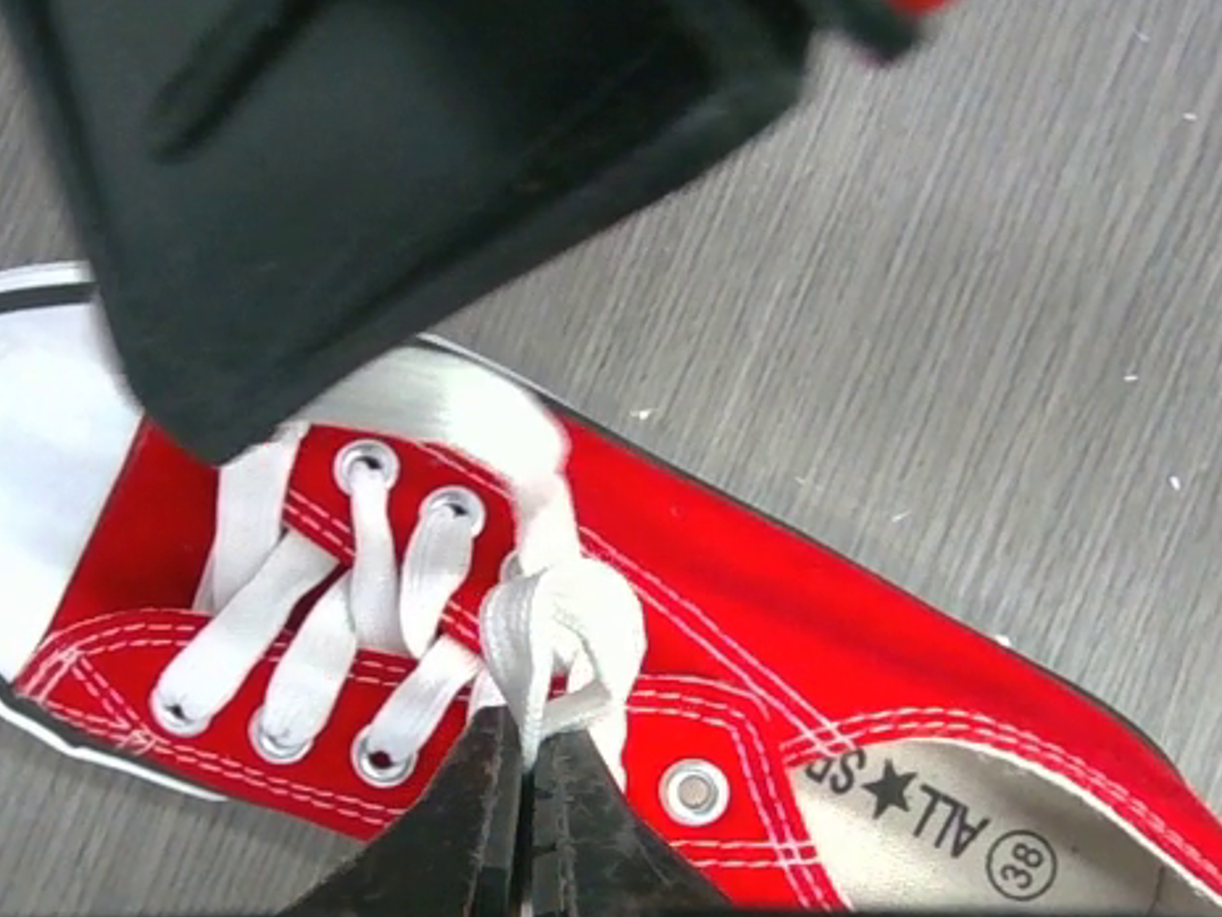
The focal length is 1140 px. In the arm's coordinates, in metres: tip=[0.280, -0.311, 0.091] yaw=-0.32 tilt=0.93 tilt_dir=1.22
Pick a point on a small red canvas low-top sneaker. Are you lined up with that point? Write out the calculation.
Small red canvas low-top sneaker: at (243, 623)
Spot straight below the gripper: (510, 714)
Gap right in the image ≈ -0.041 m
Gap up in the image ≈ 0.016 m
Image right, in the arm's axes = (cos(yaw), sin(yaw)) = (cos(-0.32), sin(-0.32)) = (0.949, -0.315)
Image up, in the arm's axes = (-sin(yaw), cos(yaw)) = (0.315, 0.949)
Move = gap right × image right + gap up × image up = -0.041 × (0.949, -0.315) + 0.016 × (0.315, 0.949) = (-0.034, 0.028) m
New position = tip + move = (0.280, -0.311) + (-0.034, 0.028) = (0.246, -0.283) m
Distance to move = √((-0.034)² + 0.028²) = 0.044 m
Lined up (within 0.02 m)? 0.044 ≥ 0.02, so no
